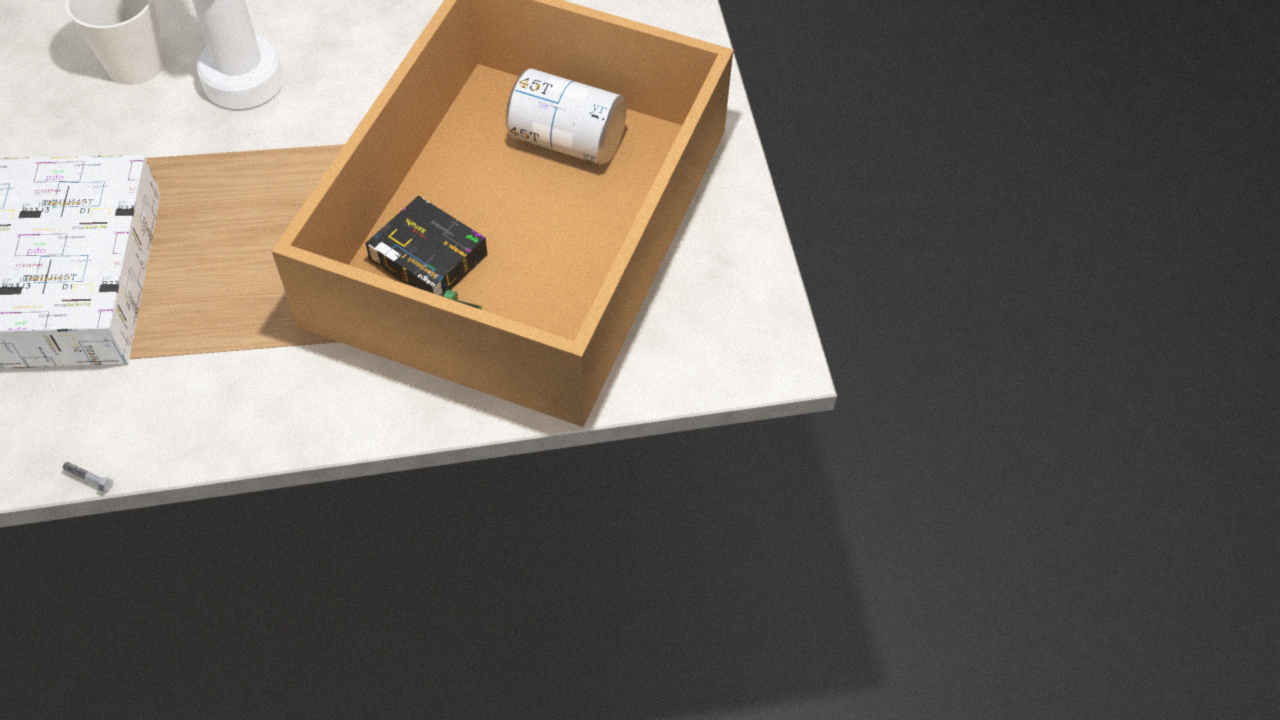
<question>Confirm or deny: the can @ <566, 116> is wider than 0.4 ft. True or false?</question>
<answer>false</answer>
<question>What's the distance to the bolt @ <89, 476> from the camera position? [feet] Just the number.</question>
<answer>4</answer>
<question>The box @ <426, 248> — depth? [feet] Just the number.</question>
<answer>4</answer>
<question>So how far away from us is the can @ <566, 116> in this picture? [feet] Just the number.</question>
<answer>4</answer>
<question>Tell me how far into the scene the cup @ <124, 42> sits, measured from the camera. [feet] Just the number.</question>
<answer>5</answer>
